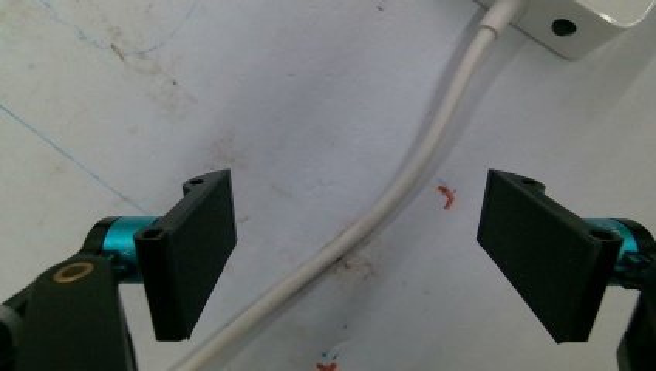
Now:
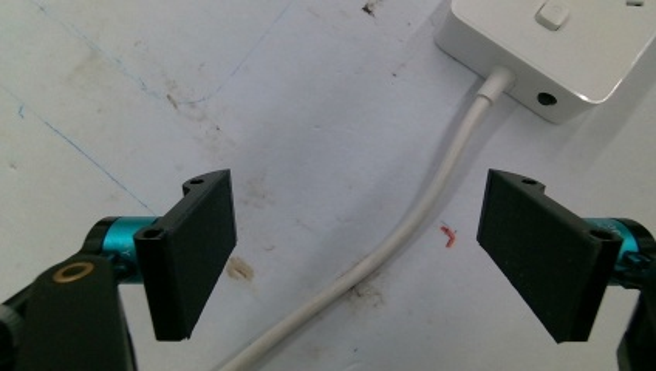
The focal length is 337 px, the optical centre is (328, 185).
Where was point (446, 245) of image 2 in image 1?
[444, 206]
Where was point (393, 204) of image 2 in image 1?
[383, 163]
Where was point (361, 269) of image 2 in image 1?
[348, 238]
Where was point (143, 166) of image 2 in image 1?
[90, 131]
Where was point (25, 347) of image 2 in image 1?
on the gripper
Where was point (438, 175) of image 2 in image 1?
[434, 126]
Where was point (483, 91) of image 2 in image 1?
[486, 23]
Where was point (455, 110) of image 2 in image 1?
[453, 48]
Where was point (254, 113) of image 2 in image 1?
[216, 62]
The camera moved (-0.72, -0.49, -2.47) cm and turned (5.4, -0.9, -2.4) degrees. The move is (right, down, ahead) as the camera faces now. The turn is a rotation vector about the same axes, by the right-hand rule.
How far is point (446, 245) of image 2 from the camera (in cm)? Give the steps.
Same point in image 1: (444, 206)
Lens distortion: small
Corrected for the turn = (444, 206) rotated by (-5.4, 0.9, 2.4) degrees = (450, 243)
Disparity in x = 450 - 446 = 4 px, too small to triangulate
Estimated depth ~ 17.7 cm
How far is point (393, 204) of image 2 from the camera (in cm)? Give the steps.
Same point in image 1: (383, 163)
Lens distortion: small
Corrected for the turn = (383, 163) rotated by (-5.4, 0.9, 2.4) degrees = (389, 197)
Disparity in y = 197 - 204 = -7 px, too small to triangulate
Estimated depth ~ 18.1 cm
